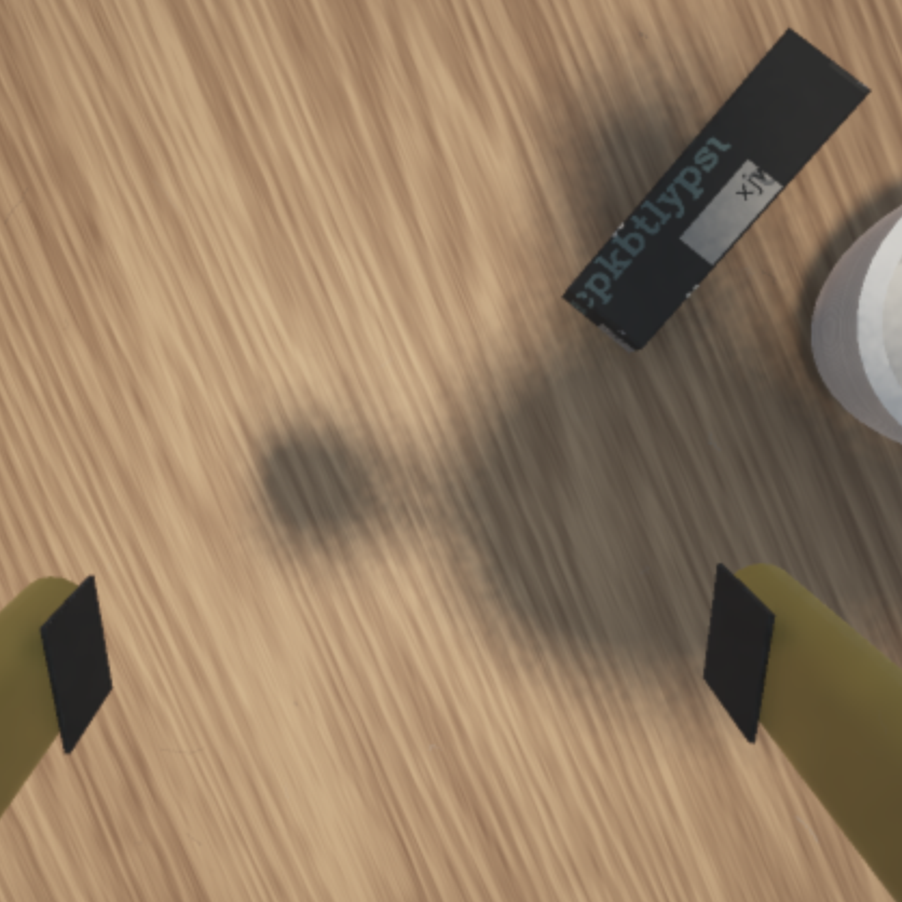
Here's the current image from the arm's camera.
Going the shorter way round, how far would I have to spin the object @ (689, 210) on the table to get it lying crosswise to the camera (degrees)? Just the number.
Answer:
50
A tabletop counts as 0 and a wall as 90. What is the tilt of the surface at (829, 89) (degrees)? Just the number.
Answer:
0
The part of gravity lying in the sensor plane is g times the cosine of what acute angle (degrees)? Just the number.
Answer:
83
